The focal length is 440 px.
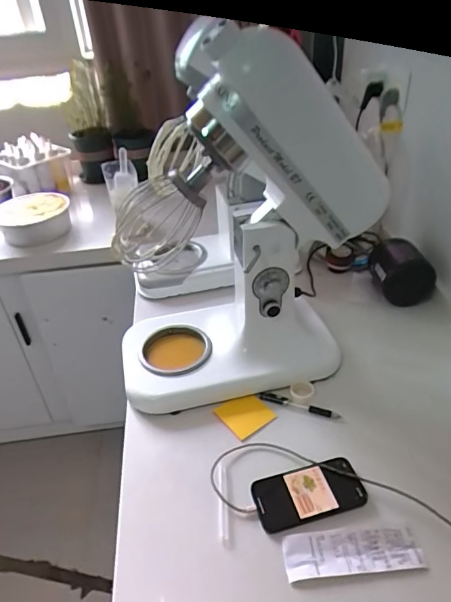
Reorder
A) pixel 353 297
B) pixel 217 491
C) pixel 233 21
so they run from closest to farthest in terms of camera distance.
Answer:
pixel 233 21, pixel 217 491, pixel 353 297

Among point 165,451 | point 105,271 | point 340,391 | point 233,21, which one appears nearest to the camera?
point 233,21

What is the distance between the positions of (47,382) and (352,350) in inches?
41.40

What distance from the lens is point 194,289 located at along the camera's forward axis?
1021 millimetres

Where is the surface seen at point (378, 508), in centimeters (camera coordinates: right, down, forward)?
(20.3, 27.3, 58.7)

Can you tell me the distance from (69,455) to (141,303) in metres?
0.815

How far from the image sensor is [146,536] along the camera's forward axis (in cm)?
57.3

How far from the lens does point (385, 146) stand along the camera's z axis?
1066 millimetres

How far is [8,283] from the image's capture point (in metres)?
1.233

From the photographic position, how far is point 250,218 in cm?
71.8

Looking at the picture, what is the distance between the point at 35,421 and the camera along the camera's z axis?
61.86 inches

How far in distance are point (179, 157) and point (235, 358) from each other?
515 mm

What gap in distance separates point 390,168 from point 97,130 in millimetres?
1038

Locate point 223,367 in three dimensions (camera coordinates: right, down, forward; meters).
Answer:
(-0.004, 0.115, 0.767)

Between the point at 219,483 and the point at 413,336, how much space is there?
477 mm

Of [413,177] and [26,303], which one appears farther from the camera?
[26,303]

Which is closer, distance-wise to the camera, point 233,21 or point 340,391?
point 233,21

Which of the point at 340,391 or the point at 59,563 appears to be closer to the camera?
the point at 340,391

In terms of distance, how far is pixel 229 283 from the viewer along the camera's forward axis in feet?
3.339

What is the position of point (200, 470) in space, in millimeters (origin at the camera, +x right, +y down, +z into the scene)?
(-37, 246, 643)

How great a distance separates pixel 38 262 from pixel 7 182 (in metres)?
0.415

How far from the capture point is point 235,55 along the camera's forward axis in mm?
540

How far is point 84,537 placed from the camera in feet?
4.441
